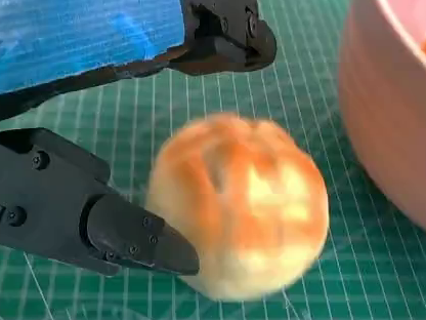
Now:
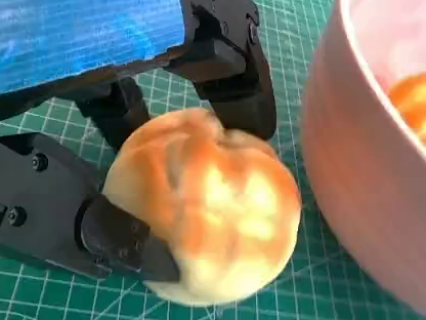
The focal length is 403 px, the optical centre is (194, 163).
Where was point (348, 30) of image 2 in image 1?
[380, 0]
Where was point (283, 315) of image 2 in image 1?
[347, 278]
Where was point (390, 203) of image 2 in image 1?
out of view
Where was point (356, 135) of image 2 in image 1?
[402, 100]
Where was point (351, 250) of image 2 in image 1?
[406, 209]
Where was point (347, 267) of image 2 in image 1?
[400, 225]
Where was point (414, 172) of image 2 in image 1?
out of view
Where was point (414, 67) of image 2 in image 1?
out of view
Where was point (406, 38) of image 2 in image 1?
out of view
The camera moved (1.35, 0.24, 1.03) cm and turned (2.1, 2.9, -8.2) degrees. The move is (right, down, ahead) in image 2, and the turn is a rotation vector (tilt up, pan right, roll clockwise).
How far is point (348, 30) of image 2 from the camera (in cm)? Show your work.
Match in image 1: (380, 0)
Lens distortion: small
Corrected for the turn = (380, 0) rotated by (-2.1, -2.9, 8.2) degrees = (373, 46)
Shift in x = 373 − 348 = 25 px
Pixels from centre = 373 − 194 = 179 px
Depth = (focal length × move right − pixels from centre × move ahead) / shift = (403 × 1.35 − 179 × 1.03) / 25 = (544.05 − 184.37) / 25 = 359.68 / 25 = 14.4 cm
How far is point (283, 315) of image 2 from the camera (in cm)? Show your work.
Match in image 1: (347, 278)
Lens distortion: small
Corrected for the turn = (347, 278) rotated by (-2.1, -2.9, 8.2) degrees = (307, 311)
Shift in x = 307 − 283 = 24 px
Pixels from centre = 307 − 194 = 113 px
Depth = (focal length × move right − pixels from centre × move ahead) / shift = (403 × 1.35 − 113 × 1.03) / 24 = (544.05 − 116.39) / 24 = 427.66 / 24 = 17.8 cm
